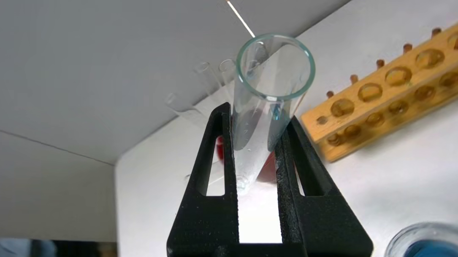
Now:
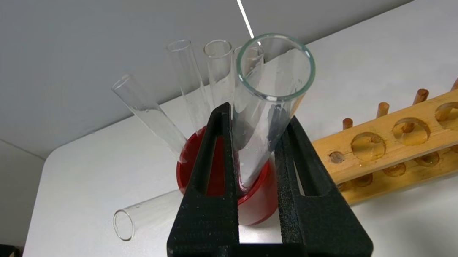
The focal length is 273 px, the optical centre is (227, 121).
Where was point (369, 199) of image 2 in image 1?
[361, 147]
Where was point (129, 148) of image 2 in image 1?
[178, 144]
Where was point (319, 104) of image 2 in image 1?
[317, 82]
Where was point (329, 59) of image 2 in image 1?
[320, 43]
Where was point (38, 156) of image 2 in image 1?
[108, 163]
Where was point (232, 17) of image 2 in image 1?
[236, 28]
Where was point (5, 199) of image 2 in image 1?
[90, 202]
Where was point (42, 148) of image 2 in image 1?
[111, 156]
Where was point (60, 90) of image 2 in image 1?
[119, 110]
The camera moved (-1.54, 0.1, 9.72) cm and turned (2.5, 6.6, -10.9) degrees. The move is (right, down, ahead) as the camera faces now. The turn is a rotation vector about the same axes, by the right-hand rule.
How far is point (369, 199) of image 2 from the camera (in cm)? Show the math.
In image 1: (361, 147)
Lens distortion: small
With the camera's turn undone = (361, 147) rotated by (-2.5, -6.6, 10.9) degrees = (317, 179)
Disparity in x = 317 − 369 = -52 px
Pixels from centre = 317 − 227 = 90 px
Depth = (focal length × move right − pixels from centre × move ahead) ÷ disparity = (273 × (-1.54) − 90 × 9.72) ÷ (-52) = (-420.42 − 874.8) ÷ (-52) = -1295.22 ÷ (-52) = 24.9 cm
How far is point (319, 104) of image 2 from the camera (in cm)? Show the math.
In image 1: (317, 82)
Lens distortion: small
With the camera's turn undone = (317, 82) rotated by (-2.5, -6.6, 10.9) degrees = (288, 109)
Disparity in x = 288 − 319 = -31 px
Pixels from centre = 288 − 227 = 61 px
Depth = (focal length × move right − pixels from centre × move ahead) ÷ disparity = (273 × (-1.54) − 61 × 9.72) ÷ (-31) = (-420.42 − 592.92) ÷ (-31) = -1013.34 ÷ (-31) = 32.7 cm
